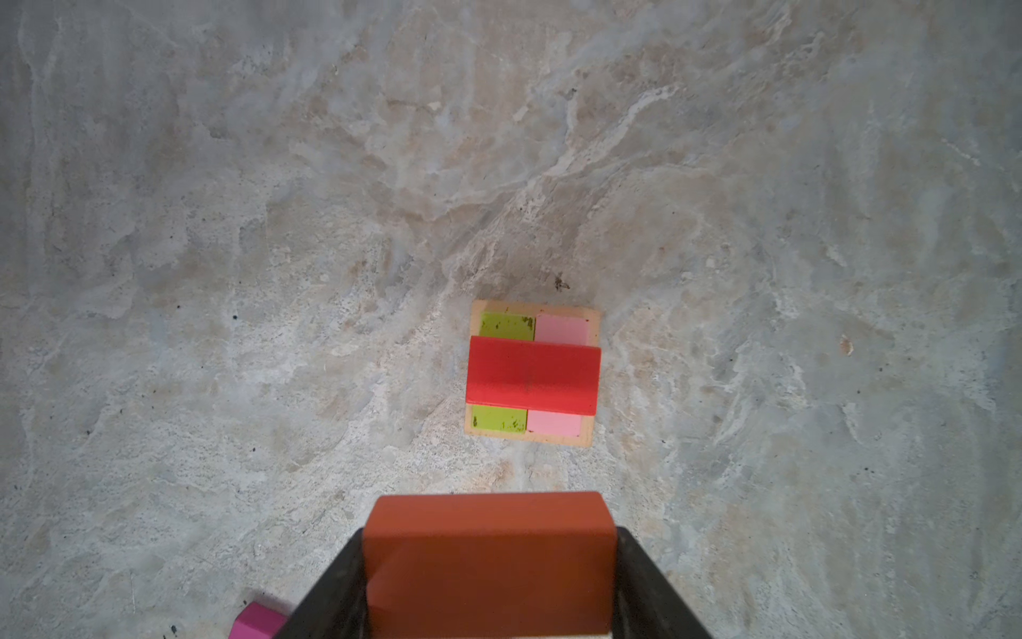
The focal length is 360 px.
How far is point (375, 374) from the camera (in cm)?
22.6
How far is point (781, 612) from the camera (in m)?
0.218
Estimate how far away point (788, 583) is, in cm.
21.8
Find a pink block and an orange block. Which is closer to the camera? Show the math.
Pink block: at (559, 329), depth ≈ 19.3 cm
Orange block: at (477, 564), depth ≈ 7.5 cm
Comparison: 7.5 < 19.3
Closer: orange block
